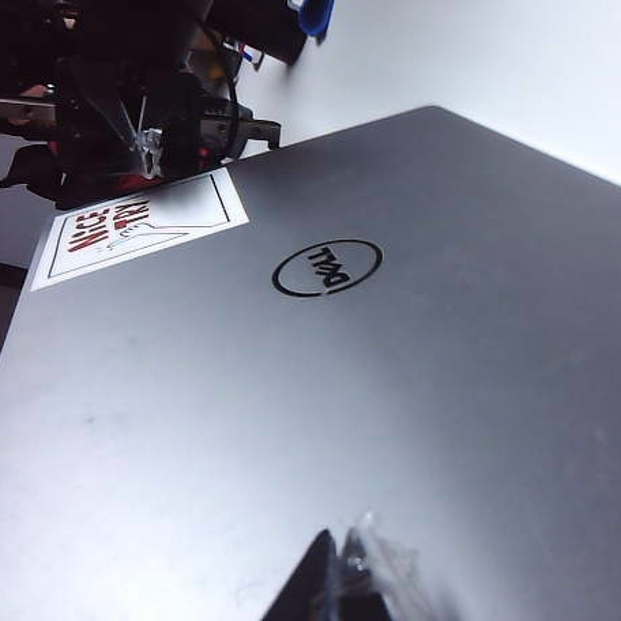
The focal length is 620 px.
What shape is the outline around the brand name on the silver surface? A circle, seen as an oval
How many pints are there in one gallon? Eight pints
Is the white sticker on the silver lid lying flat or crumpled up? The sticker is lying flat against the lid.
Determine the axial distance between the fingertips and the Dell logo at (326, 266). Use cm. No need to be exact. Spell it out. fourteen centimetres
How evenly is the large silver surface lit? It is unevenly lit, with a bright glare at the lower left and darker grey areas towards the right.
